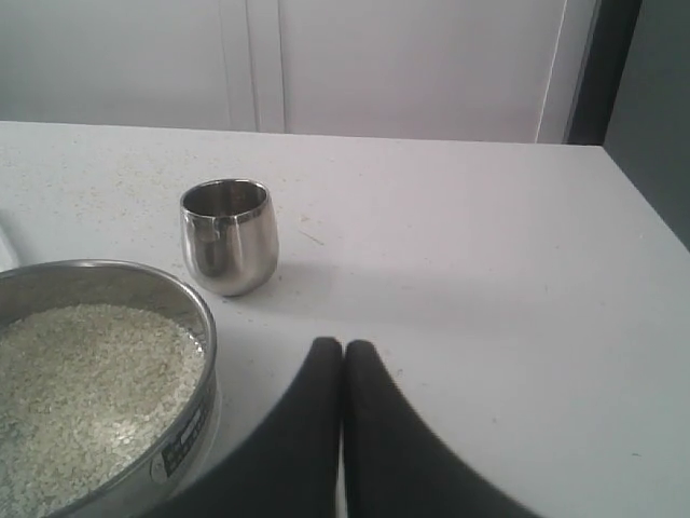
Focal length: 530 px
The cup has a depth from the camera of 38.4 cm.
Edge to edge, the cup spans 7.1 cm.
